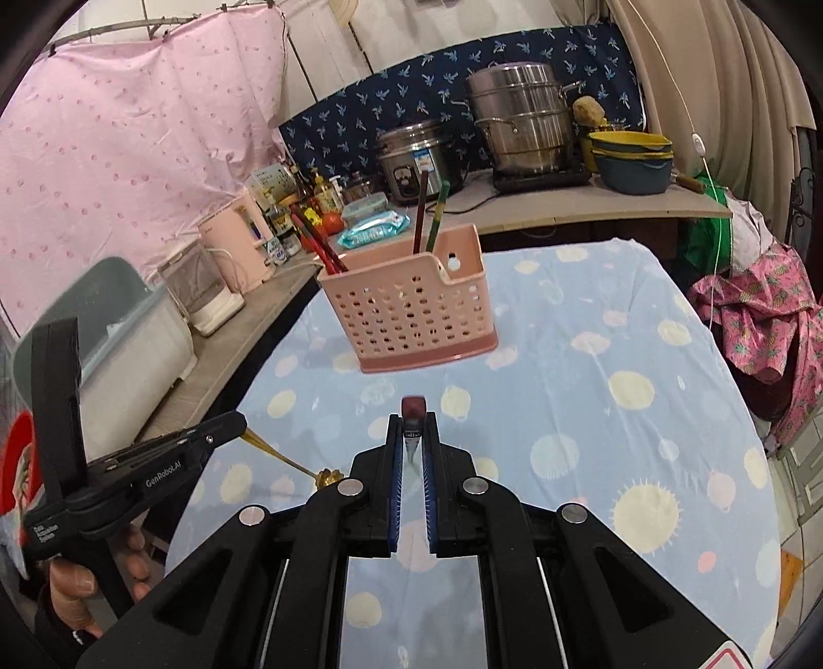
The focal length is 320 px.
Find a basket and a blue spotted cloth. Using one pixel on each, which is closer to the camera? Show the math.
Basket: pixel (407, 312), depth: about 36.2 cm
Blue spotted cloth: pixel (604, 400), depth: about 27.8 cm
Comparison: 27.8 < 36.2
Closer: blue spotted cloth
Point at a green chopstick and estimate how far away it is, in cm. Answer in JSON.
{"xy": [441, 205], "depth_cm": 27.9}
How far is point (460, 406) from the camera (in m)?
0.34
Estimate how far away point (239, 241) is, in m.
0.72
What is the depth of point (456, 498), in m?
0.08
